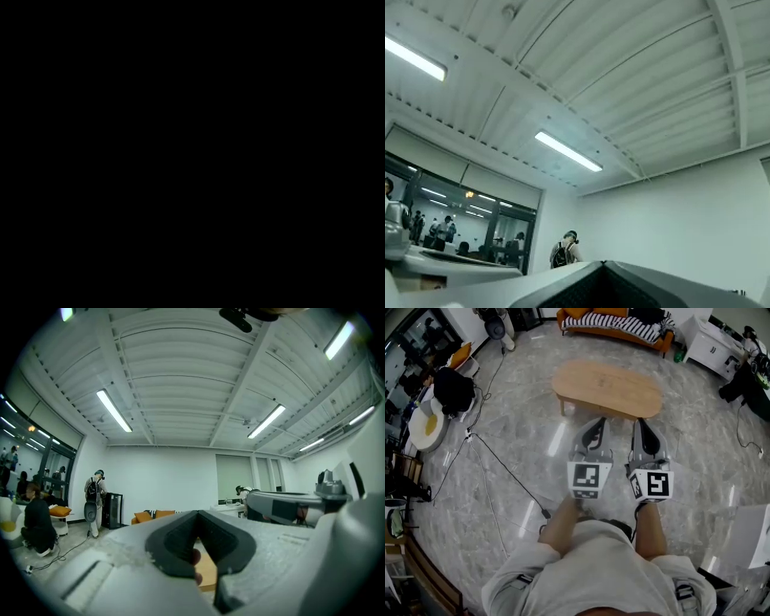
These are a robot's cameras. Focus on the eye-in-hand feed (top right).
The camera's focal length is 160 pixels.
Q: checking depth order, the surface at (586, 177) or the surface at (589, 124) nearer the camera?
A: surface at (589, 124)
Q: how far is it the surface at (589, 124) to the surface at (496, 158)
I need it in feet. Round it.
A: 7
Q: Compute the depth of the surface at (731, 272) in camera coordinates. I need it in feet. Round it.
A: 4
Q: How far back from the lens is the surface at (640, 189), in feet? Round it.
A: 9
Q: Please tell me the depth of the surface at (521, 146) as seen from the camera. I need it in feet. Round it.
A: 9
Q: In this picture, how far from the camera is the surface at (626, 132), in feet? Round it.
A: 7
Q: Camera distance of the surface at (496, 158), in feet? Round it.
A: 10
